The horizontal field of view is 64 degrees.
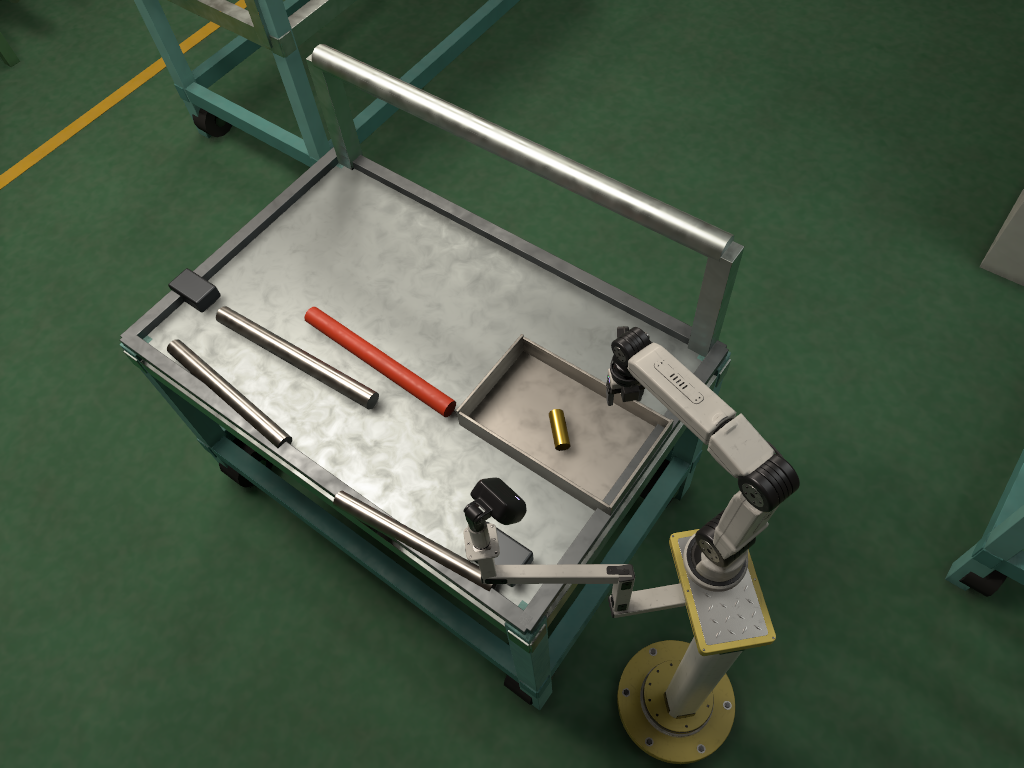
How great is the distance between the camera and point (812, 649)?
2.650 metres

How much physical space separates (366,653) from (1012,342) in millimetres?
2695

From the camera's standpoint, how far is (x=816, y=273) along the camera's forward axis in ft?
11.244

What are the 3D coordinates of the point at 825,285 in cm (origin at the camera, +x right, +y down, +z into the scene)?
(129.5, -40.7, 339.3)

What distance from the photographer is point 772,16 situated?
430.8cm

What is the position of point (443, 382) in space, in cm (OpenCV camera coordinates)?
(-18.5, -0.4, 221.7)

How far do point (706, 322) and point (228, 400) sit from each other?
126.6 centimetres

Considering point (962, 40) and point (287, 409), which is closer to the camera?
point (287, 409)

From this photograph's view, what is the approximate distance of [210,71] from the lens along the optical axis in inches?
153.27

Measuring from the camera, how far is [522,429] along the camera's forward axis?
2.120 metres

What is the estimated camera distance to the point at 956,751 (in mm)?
2474

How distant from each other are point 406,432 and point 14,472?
6.346 ft

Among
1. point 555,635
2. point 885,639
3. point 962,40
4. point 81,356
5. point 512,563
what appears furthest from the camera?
point 962,40

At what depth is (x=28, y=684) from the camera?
2735 mm

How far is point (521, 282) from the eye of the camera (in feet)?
7.804

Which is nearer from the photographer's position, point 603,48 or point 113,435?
point 113,435

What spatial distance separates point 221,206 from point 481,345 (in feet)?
6.982

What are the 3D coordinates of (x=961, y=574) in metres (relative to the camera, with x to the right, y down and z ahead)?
(1.456, 0.617, 2.660)

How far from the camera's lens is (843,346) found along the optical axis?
323.5 cm

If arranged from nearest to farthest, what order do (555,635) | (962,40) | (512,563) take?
(512,563) < (555,635) < (962,40)

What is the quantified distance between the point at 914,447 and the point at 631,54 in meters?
2.432

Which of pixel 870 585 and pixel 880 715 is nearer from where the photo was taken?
pixel 880 715

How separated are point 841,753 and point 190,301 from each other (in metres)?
2.356
